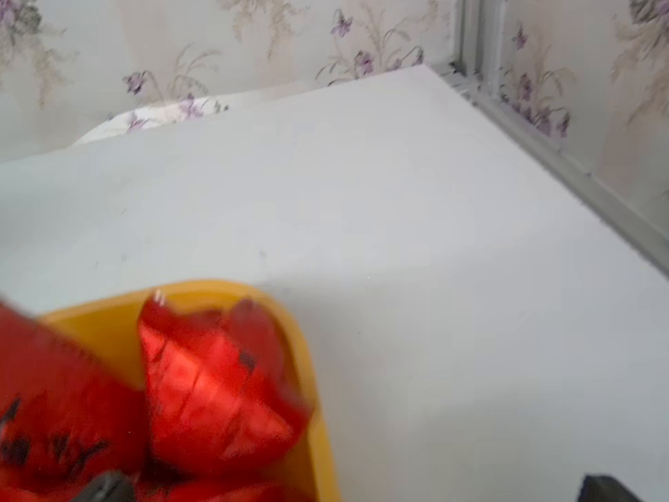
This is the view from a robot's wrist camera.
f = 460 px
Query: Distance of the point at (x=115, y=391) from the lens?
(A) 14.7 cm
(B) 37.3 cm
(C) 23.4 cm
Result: (A)
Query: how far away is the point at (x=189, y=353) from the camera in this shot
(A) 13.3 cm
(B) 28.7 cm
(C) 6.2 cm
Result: (A)
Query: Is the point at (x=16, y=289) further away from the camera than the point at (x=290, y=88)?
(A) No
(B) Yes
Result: (A)
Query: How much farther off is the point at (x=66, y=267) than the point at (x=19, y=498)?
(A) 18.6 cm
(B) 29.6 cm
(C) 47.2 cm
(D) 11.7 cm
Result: (A)
